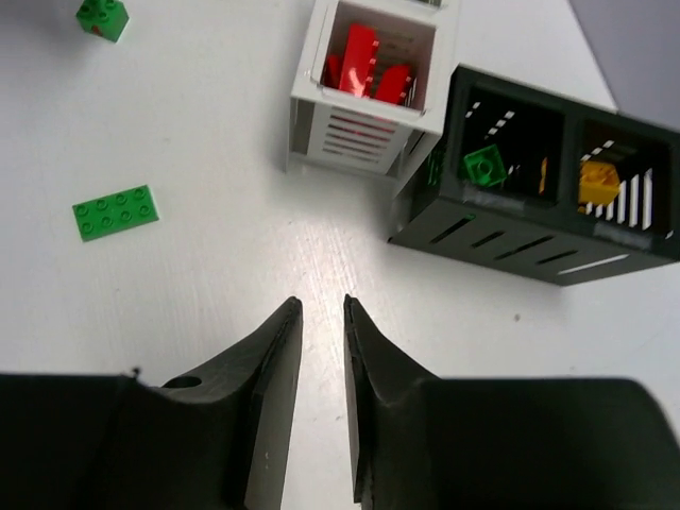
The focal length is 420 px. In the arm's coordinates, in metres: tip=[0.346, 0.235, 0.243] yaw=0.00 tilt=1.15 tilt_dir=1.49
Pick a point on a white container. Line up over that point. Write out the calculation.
White container: pixel (343, 132)
Where the gripper would land: (286, 345)
Gap right in the picture ≈ 0.034 m
Gap up in the picture ≈ 0.159 m
Picture right, in the arm's axes = (cos(yaw), sin(yaw)) = (cos(0.00), sin(0.00)) = (1.000, 0.000)
Picture up, in the arm's axes = (-sin(yaw), cos(yaw)) = (0.000, 1.000)
Move = gap right * picture right + gap up * picture up = 0.034 * (1.000, 0.000) + 0.159 * (0.000, 1.000) = (0.034, 0.159) m
New position = tip + move = (0.346, 0.235) + (0.034, 0.159) = (0.380, 0.394) m
Distance to move = sqrt(0.034^2 + 0.159^2) = 0.163 m
Lined up to begin with (within 0.02 m)? 0.163 >= 0.02, so no
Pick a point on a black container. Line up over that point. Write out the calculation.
Black container: pixel (525, 225)
Where the gripper would land: (286, 345)
Gap right in the picture ≈ 0.158 m
Gap up in the picture ≈ 0.078 m
Picture right, in the arm's axes = (cos(yaw), sin(yaw)) = (cos(0.00), sin(0.00)) = (1.000, 0.000)
Picture up, in the arm's axes = (-sin(yaw), cos(yaw)) = (0.000, 1.000)
Move = gap right * picture right + gap up * picture up = 0.158 * (1.000, 0.000) + 0.078 * (0.000, 1.000) = (0.158, 0.078) m
New position = tip + move = (0.346, 0.235) + (0.158, 0.078) = (0.504, 0.313) m
Distance to move = sqrt(0.158^2 + 0.078^2) = 0.176 m
Lined up to begin with (within 0.02 m)? 0.176 >= 0.02, so no
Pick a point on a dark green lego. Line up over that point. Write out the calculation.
Dark green lego: pixel (125, 209)
Where the gripper would land: (286, 345)
Gap right in the picture ≈ -0.144 m
Gap up in the picture ≈ 0.113 m
Picture right, in the arm's axes = (cos(yaw), sin(yaw)) = (cos(0.00), sin(0.00)) = (1.000, 0.000)
Picture up, in the arm's axes = (-sin(yaw), cos(yaw)) = (0.000, 1.000)
Move = gap right * picture right + gap up * picture up = -0.144 * (1.000, 0.000) + 0.113 * (0.000, 1.000) = (-0.144, 0.113) m
New position = tip + move = (0.346, 0.235) + (-0.144, 0.113) = (0.202, 0.348) m
Distance to move = sqrt((-0.144)^2 + 0.113^2) = 0.183 m
Lined up to begin with (within 0.02 m)? 0.183 >= 0.02, so no
